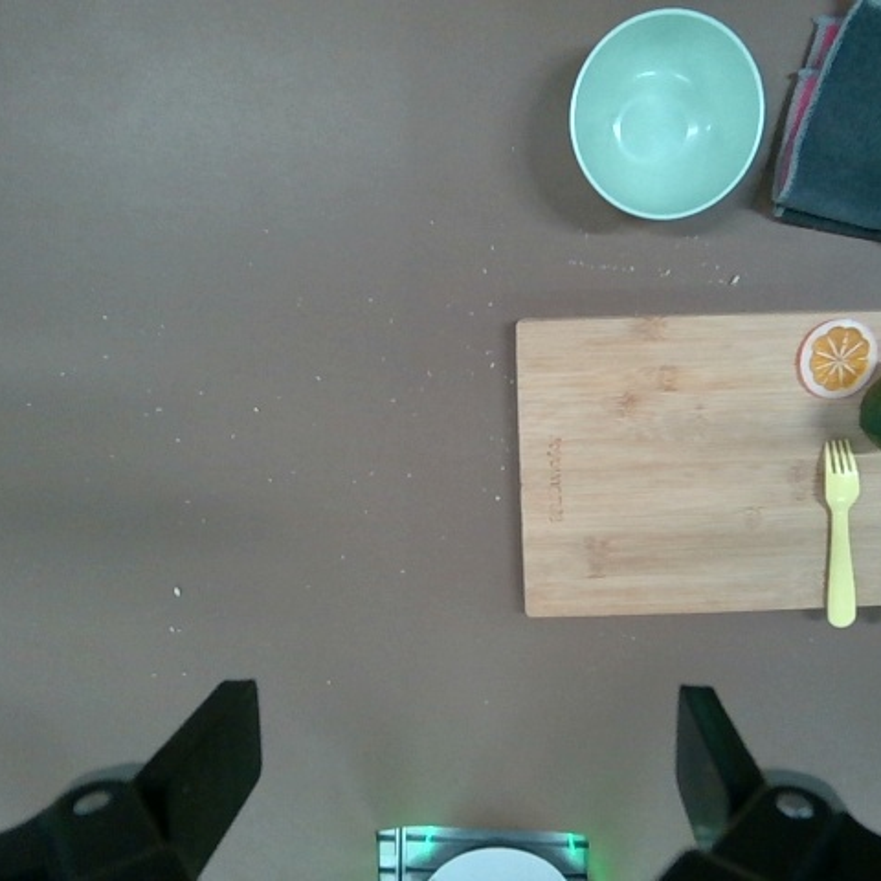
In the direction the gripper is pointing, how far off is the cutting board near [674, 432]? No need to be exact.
Around 37 centimetres to go.
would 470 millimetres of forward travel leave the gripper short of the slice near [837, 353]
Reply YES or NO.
NO
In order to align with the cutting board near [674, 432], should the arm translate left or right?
Right for the cutting board near [674, 432].
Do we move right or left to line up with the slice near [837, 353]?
Right, I think.
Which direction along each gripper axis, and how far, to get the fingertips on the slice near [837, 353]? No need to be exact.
The gripper should go 24 centimetres right, 8 centimetres up and 36 centimetres forward.
